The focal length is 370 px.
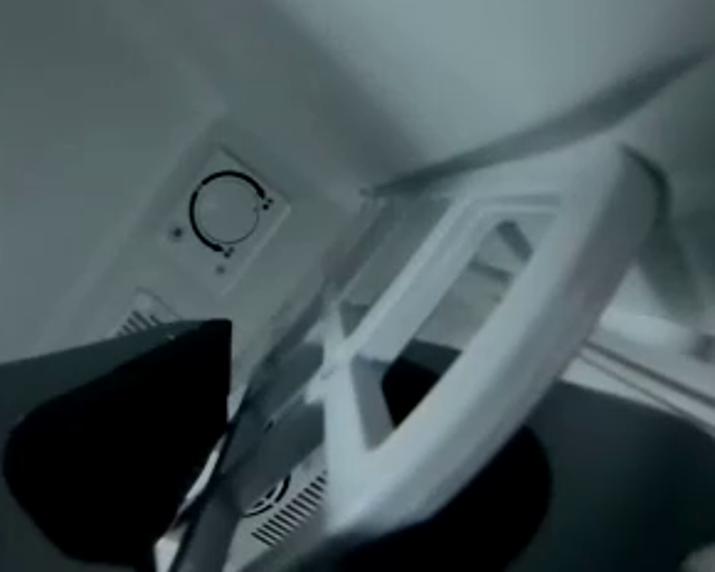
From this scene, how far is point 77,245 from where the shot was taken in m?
0.182

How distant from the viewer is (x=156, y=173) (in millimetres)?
181

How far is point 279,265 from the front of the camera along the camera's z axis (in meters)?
0.206

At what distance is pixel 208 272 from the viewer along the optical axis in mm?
203

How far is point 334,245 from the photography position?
8.11 inches

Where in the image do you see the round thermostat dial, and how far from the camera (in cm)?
(228, 210), 19.5 cm

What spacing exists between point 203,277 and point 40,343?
0.118m

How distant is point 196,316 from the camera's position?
0.209 metres

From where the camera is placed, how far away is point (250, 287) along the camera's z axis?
0.680ft

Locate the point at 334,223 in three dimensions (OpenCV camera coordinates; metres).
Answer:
(-0.012, -0.034, 0.203)

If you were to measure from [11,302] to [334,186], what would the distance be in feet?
0.690

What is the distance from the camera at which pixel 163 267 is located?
0.199m

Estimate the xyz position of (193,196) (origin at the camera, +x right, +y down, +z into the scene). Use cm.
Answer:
(-9.1, -4.6, 19.0)
